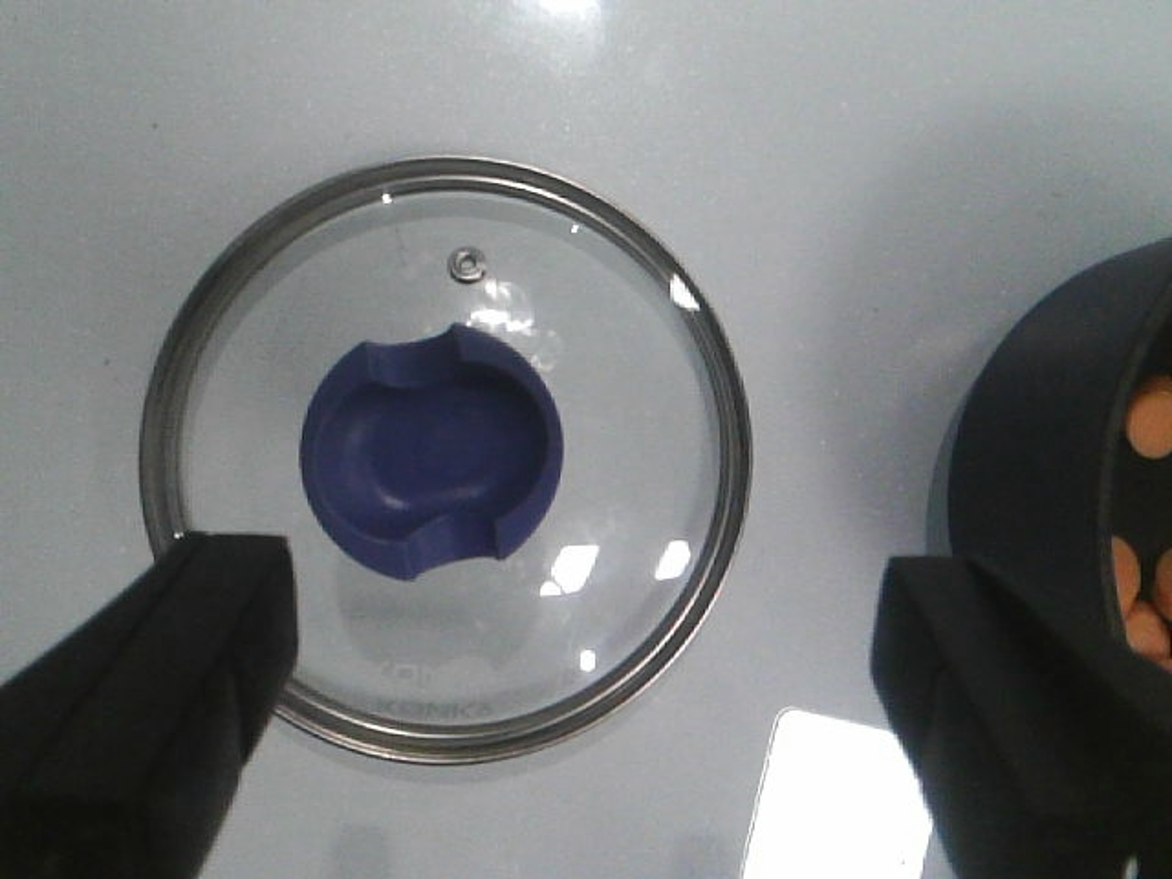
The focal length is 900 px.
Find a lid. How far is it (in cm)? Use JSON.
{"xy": [445, 376], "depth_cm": 21.9}
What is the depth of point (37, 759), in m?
0.068
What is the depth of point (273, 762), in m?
0.257
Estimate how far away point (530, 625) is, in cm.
26.4
